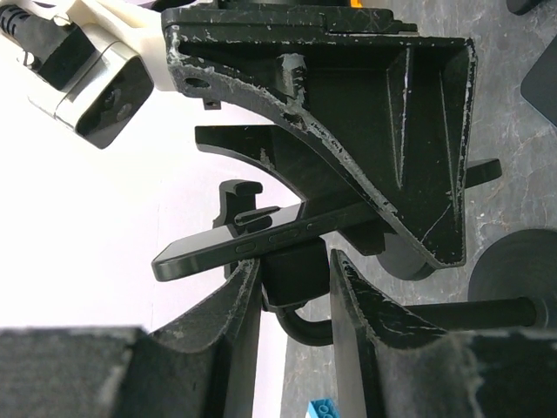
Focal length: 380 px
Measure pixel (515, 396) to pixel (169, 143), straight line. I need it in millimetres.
approximately 646 mm
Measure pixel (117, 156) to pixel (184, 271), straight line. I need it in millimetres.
approximately 535 mm
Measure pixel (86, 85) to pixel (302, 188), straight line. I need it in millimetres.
approximately 111 mm
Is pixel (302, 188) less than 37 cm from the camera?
yes
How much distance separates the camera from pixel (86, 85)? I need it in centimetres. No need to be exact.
approximately 15 cm
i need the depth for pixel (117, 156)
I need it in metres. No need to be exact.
approximately 0.61 m
